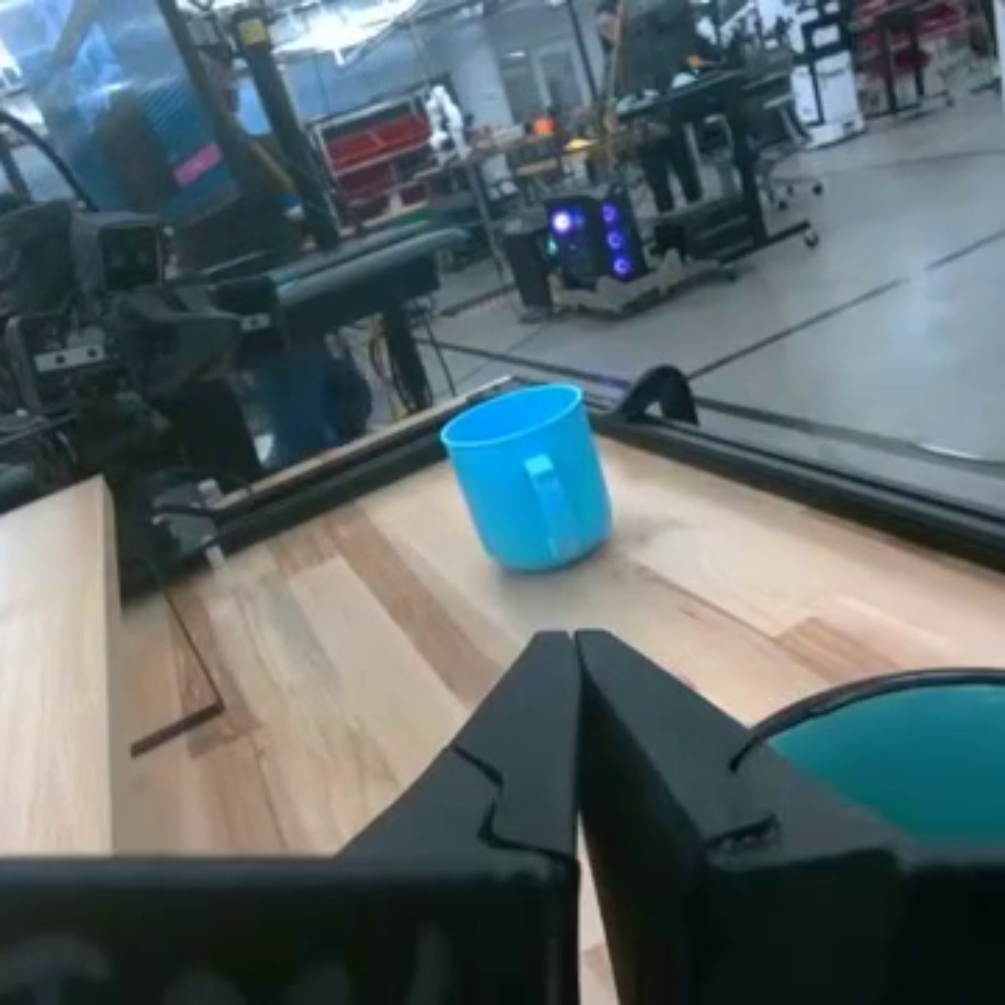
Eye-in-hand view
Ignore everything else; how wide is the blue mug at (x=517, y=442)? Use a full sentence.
A grasp on the blue mug at (x=517, y=442) requires a jaw opening of about 7.8 cm.
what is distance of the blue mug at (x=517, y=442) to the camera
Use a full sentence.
The blue mug at (x=517, y=442) lies at roughly 48.8 cm from the camera.
